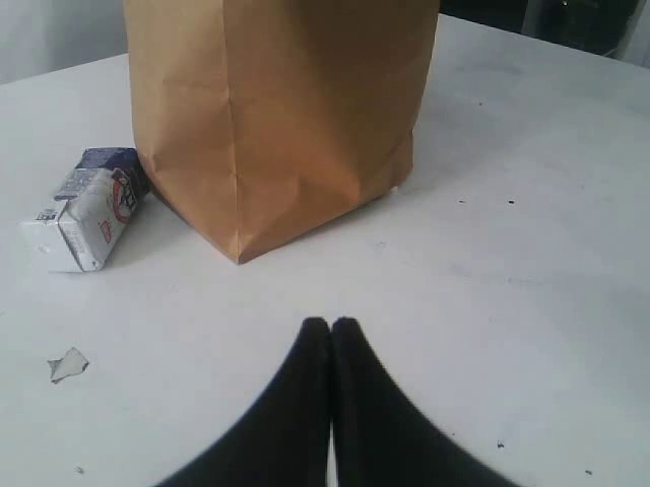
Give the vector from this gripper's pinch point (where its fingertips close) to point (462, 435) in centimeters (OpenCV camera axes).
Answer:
(7.1, 8.1, 14.5)

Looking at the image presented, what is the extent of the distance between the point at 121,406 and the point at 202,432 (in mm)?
50

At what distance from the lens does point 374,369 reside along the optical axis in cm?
9.1

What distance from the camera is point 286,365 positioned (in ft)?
0.303

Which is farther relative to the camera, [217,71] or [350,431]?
[217,71]

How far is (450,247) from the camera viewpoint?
38.6 centimetres

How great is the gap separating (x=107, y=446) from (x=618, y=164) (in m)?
0.484

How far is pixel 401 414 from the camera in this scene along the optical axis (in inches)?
3.03

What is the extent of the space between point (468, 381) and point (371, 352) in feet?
0.714

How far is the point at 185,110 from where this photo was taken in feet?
1.023

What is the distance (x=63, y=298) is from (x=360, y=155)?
0.230 m

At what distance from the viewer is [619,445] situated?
25.9 centimetres

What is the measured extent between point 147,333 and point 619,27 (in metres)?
2.707

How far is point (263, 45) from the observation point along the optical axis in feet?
0.921

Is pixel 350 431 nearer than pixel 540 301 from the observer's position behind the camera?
Yes

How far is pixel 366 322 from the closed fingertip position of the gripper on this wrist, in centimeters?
21.1

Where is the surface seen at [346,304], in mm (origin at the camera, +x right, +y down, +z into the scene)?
(16, 57, 338)

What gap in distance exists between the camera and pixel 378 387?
3.35 inches

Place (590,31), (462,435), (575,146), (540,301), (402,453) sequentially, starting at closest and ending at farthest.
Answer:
(402,453)
(462,435)
(540,301)
(575,146)
(590,31)

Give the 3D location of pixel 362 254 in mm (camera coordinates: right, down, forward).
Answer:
(29, 25, 380)

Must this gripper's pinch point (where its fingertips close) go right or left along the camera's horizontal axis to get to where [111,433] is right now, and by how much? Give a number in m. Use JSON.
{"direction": "left", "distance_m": 0.113}

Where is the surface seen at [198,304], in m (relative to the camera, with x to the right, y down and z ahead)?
(-0.084, 0.056, 0.338)

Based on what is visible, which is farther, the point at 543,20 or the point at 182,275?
the point at 543,20

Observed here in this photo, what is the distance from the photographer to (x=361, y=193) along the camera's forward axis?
1.301ft

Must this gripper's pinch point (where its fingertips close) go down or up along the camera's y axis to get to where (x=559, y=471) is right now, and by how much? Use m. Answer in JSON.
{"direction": "down", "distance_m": 0.092}

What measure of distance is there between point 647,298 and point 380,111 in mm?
224

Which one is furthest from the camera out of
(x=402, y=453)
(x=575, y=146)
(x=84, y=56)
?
(x=84, y=56)
